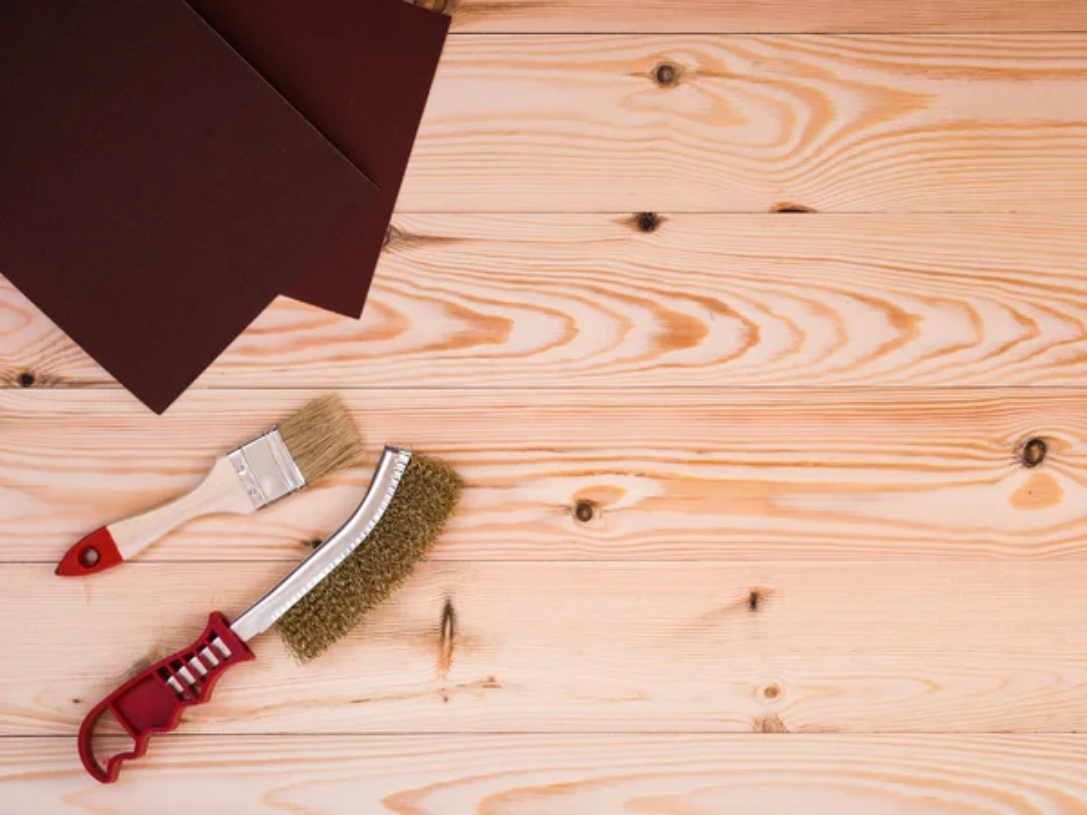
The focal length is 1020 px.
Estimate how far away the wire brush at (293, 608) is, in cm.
83.6
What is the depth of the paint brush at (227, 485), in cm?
84.6
